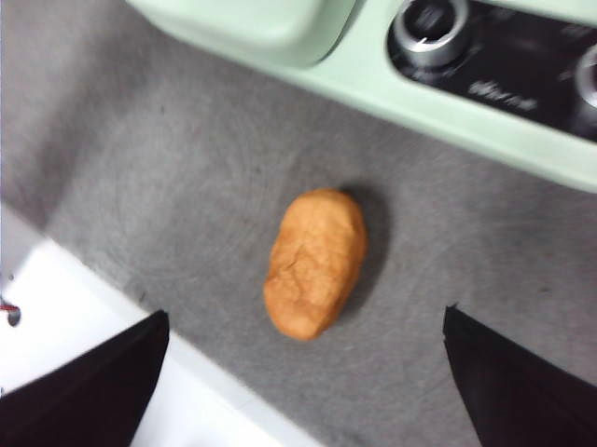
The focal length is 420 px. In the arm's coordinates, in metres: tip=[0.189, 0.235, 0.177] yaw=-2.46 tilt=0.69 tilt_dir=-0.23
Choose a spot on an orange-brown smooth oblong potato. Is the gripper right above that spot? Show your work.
Orange-brown smooth oblong potato: pixel (320, 247)
Going straight down, the gripper lands at: (417, 306)
Error right in the image ≈ -0.044 m
Error up in the image ≈ 0.035 m
Image right, in the arm's axes = (cos(yaw), sin(yaw)) = (cos(-2.46), sin(-2.46)) = (-0.777, -0.630)
Image up, in the arm's axes = (-sin(yaw), cos(yaw)) = (0.630, -0.777)
Move = error right · image right + error up · image up = -0.044 · (-0.777, -0.630) + 0.035 · (0.630, -0.777) = (0.056, 0.001) m
New position = tip + move = (0.189, 0.235) + (0.056, 0.001) = (0.245, 0.236) m
Distance to move = √(0.056² + 0.001²) = 0.056 m
Lined up (within 0.02 m)? 0.056 ≥ 0.02, so no
